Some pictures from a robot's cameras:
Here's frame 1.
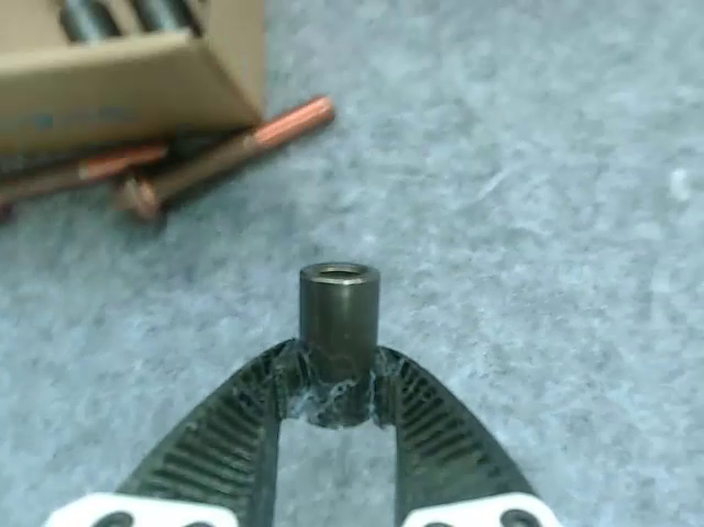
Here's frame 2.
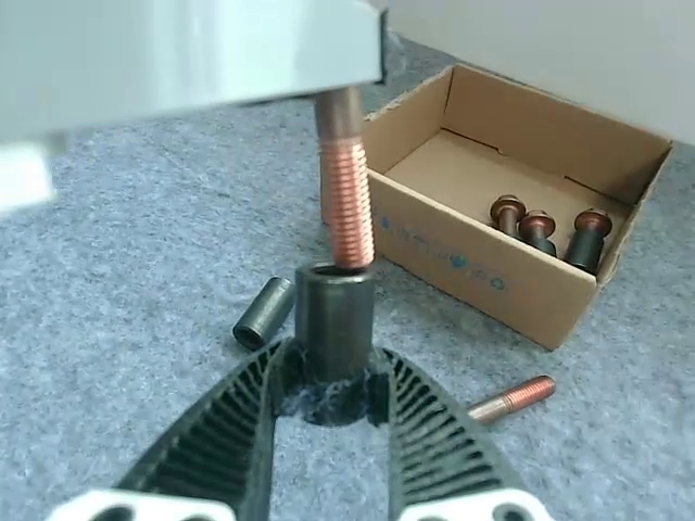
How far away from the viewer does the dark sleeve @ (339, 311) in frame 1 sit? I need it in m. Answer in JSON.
{"result_m": 0.105}

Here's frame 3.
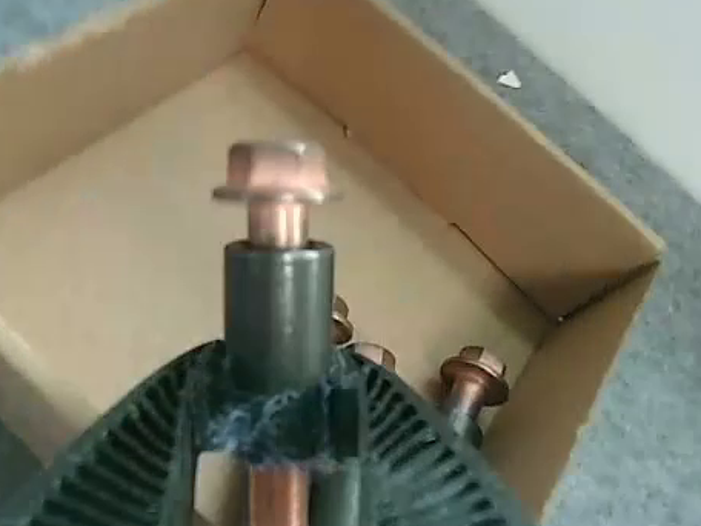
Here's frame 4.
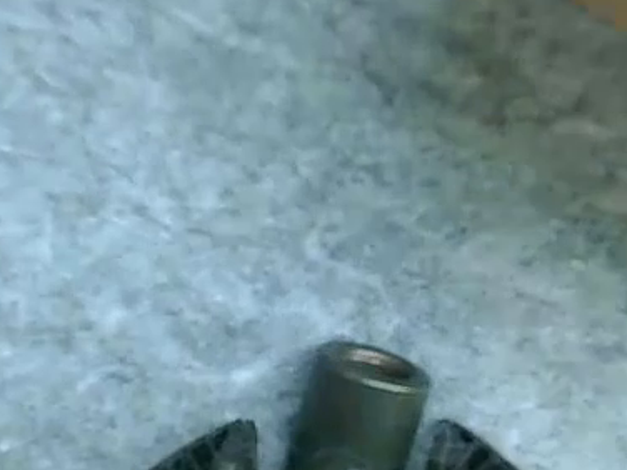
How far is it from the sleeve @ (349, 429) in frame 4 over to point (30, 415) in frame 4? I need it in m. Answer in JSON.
{"result_m": 0.055}

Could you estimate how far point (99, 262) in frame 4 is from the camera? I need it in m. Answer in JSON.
{"result_m": 0.119}

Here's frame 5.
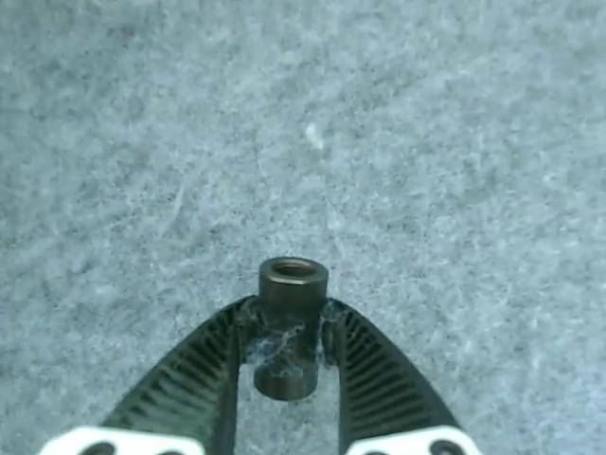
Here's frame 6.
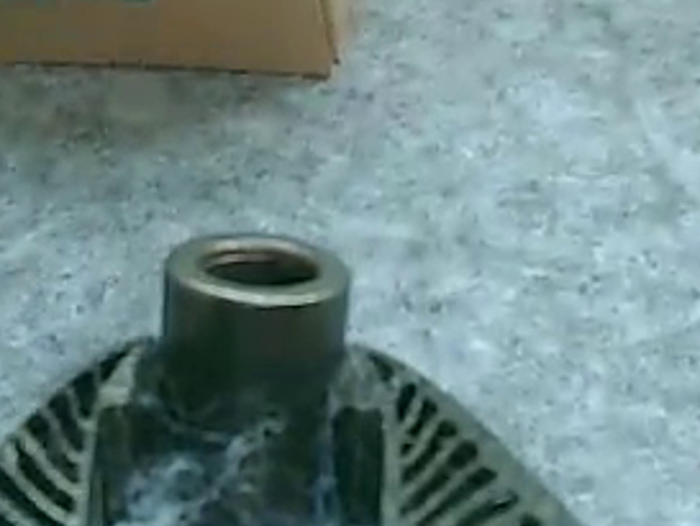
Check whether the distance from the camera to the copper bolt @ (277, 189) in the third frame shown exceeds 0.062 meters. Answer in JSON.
{"result": true}

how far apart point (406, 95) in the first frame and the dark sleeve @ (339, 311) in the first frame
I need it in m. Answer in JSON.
{"result_m": 0.090}

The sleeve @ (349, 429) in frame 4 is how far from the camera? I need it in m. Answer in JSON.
{"result_m": 0.106}

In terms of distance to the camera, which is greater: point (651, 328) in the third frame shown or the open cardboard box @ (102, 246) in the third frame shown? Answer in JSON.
{"result": "point (651, 328) in the third frame shown"}

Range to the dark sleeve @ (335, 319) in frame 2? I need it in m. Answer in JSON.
{"result_m": 0.104}

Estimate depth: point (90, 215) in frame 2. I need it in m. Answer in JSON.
{"result_m": 0.297}

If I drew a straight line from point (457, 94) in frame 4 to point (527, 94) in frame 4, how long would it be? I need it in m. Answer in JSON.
{"result_m": 0.010}

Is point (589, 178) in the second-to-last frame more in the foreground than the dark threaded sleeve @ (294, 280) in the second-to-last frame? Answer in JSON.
{"result": false}

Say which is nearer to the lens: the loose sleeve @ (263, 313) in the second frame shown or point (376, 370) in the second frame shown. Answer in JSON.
{"result": "point (376, 370) in the second frame shown"}

